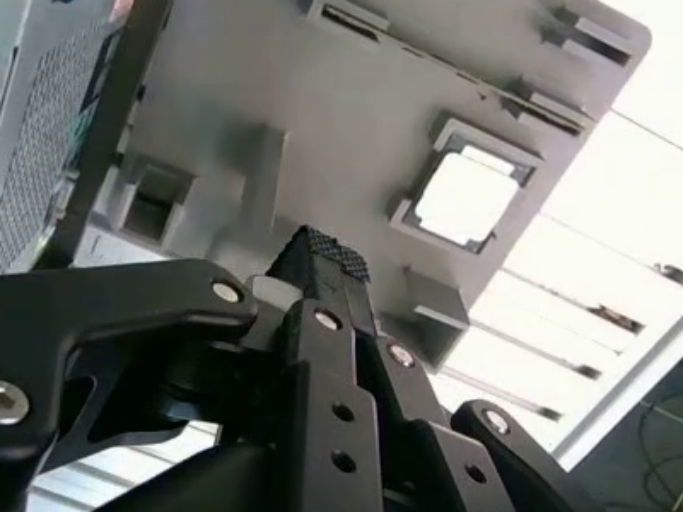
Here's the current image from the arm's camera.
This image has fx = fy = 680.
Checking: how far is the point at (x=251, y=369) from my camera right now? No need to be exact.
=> 11 cm.
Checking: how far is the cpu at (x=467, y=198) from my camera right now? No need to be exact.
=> 36 cm.
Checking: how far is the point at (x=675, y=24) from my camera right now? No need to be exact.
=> 35 cm.
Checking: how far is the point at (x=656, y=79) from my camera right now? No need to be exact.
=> 36 cm.
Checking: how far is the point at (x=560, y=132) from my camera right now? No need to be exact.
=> 34 cm.
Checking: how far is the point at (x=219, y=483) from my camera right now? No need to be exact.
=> 8 cm.
